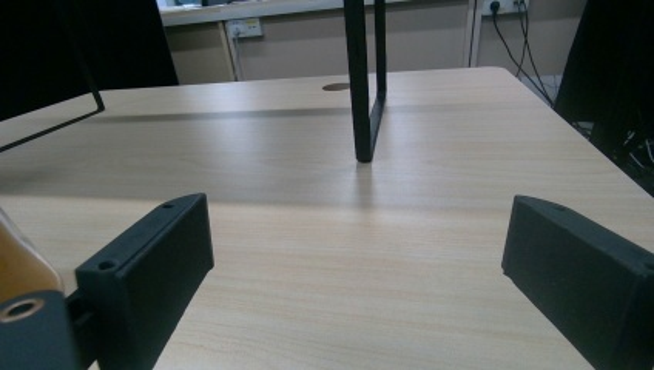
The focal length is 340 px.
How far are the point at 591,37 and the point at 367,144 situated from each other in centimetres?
133.4

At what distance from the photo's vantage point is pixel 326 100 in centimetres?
54.2

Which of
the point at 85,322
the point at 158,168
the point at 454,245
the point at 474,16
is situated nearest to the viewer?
the point at 85,322

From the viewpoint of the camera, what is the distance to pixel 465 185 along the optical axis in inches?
11.09

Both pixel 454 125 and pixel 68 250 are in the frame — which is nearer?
pixel 68 250

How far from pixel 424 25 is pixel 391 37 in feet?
0.562

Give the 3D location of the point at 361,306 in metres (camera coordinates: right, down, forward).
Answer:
(0.019, 0.067, 0.185)

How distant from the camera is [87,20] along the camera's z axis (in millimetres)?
1150

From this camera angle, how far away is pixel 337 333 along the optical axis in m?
0.171

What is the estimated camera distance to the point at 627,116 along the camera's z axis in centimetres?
119.1

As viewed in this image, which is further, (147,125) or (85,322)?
(147,125)

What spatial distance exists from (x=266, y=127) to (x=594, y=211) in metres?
0.367

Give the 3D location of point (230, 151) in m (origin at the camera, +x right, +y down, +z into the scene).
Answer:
(-0.113, -0.039, 0.397)

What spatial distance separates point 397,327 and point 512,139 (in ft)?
0.884

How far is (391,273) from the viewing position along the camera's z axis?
20.4 centimetres

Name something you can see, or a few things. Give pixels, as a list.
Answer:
- shelf leg (363,82)

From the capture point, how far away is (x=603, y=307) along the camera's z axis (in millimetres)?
67

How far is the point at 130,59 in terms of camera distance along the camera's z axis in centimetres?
133.3
